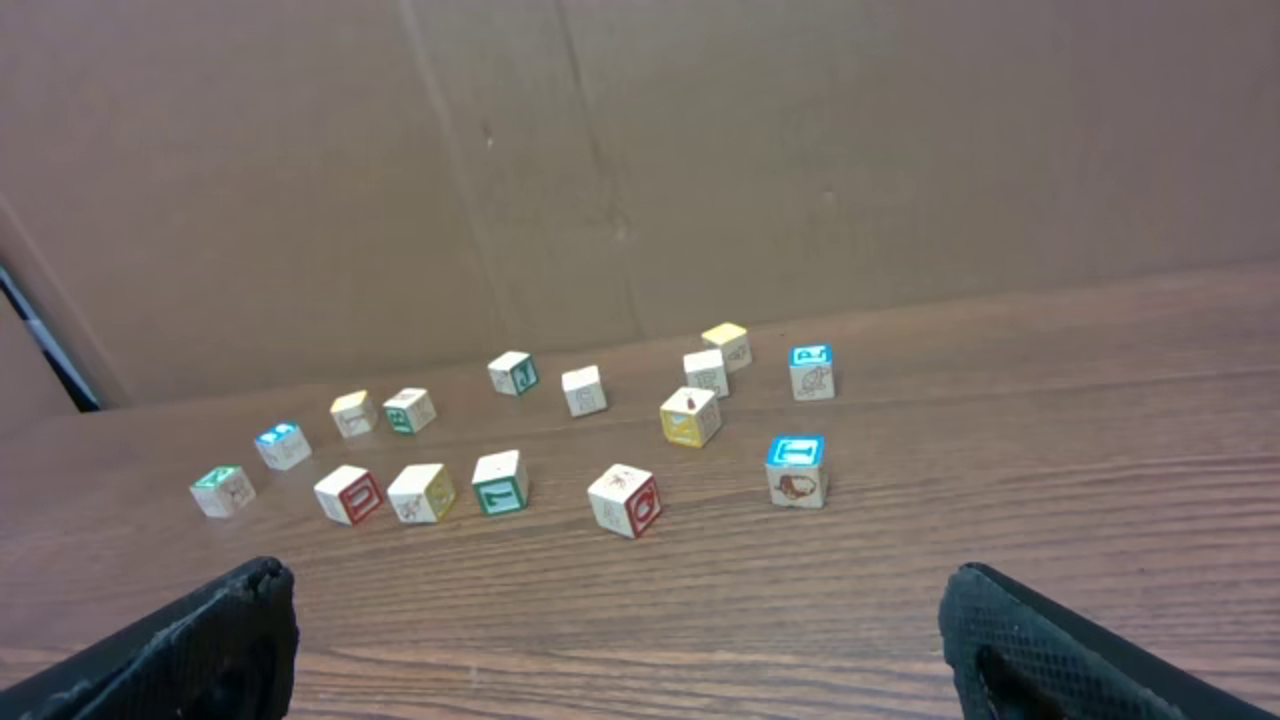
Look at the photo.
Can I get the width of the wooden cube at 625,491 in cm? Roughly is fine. Approximately 4 cm
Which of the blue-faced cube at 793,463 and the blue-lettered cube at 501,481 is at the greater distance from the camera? The blue-lettered cube
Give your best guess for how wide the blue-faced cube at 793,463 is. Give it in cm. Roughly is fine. Approximately 3 cm
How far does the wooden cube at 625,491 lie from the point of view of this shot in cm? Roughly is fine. Approximately 39 cm
